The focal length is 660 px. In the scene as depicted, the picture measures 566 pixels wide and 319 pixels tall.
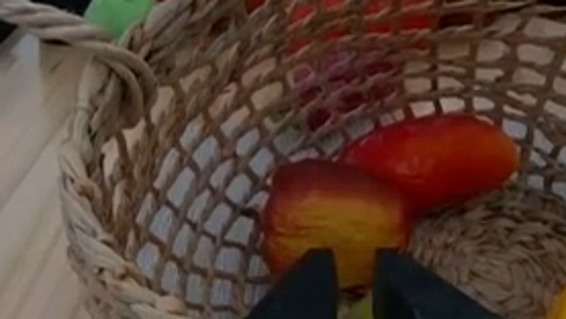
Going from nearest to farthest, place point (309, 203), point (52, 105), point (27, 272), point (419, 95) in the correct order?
point (309, 203) → point (419, 95) → point (27, 272) → point (52, 105)

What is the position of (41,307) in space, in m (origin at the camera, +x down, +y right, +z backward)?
(0.092, -0.148, -0.411)

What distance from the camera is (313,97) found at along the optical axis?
34.5 centimetres

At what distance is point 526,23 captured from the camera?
1.078 feet

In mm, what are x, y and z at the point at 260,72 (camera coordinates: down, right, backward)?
(-43, -11, -329)

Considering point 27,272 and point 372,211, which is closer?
point 372,211

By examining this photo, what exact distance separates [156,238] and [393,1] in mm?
161

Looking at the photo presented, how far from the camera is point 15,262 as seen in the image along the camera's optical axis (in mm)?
445

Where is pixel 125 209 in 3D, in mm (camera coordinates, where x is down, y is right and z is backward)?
(19, -58, -249)

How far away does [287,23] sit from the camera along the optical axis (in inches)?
12.39

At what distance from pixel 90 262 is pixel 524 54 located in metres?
0.326

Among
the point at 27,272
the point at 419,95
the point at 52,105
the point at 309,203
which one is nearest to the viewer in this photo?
the point at 309,203

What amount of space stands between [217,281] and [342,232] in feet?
0.230

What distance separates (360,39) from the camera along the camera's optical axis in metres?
0.333

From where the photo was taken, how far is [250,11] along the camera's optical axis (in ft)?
1.041

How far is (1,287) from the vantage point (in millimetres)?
426

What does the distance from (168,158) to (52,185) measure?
9.20 inches

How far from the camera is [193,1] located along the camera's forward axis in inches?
10.76

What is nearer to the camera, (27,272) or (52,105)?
(27,272)

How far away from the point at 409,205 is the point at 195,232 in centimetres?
10.3

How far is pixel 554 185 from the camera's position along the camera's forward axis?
1.229 feet

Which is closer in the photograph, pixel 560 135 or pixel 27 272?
pixel 560 135
